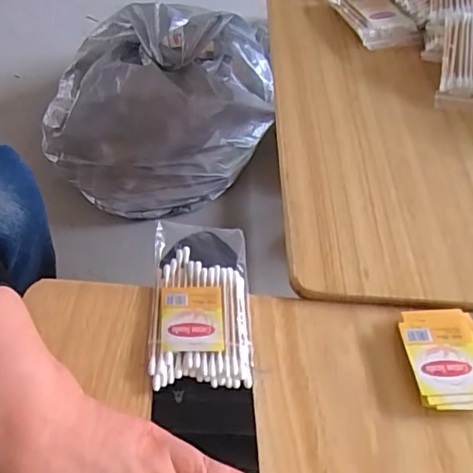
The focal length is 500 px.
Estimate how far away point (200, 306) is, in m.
0.329
